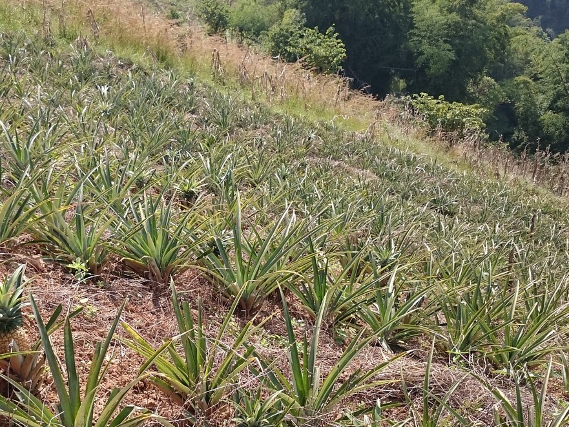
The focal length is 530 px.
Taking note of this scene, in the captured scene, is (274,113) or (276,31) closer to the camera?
(274,113)

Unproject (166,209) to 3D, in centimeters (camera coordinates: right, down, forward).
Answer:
(-62, -2, 273)

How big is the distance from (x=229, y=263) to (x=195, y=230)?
1.35 feet

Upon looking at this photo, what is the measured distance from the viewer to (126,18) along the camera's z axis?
991cm

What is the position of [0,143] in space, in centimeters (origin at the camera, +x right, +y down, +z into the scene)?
(-172, -43, 306)

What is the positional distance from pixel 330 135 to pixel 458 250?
471 centimetres

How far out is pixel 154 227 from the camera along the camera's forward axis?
265cm

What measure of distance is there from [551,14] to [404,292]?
3685 inches

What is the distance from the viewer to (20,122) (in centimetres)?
374

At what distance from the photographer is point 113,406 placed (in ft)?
4.66

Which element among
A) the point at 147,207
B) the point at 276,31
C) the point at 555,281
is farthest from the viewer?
the point at 276,31

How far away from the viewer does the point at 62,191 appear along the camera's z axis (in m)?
2.77

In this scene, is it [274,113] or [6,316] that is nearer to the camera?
[6,316]

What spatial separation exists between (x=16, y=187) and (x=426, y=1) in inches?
1276

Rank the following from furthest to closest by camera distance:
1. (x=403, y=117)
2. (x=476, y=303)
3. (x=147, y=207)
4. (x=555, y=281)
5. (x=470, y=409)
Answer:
(x=403, y=117) > (x=555, y=281) > (x=476, y=303) > (x=147, y=207) > (x=470, y=409)

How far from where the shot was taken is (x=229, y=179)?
3.99 meters

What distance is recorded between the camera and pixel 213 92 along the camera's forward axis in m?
8.50

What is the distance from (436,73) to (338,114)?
65.5 feet

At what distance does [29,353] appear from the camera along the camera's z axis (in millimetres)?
1523

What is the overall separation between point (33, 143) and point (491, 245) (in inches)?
168

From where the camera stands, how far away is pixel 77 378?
143cm

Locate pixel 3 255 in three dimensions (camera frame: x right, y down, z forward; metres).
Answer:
(-1.27, 0.19, 2.25)

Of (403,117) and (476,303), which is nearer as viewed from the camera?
(476,303)
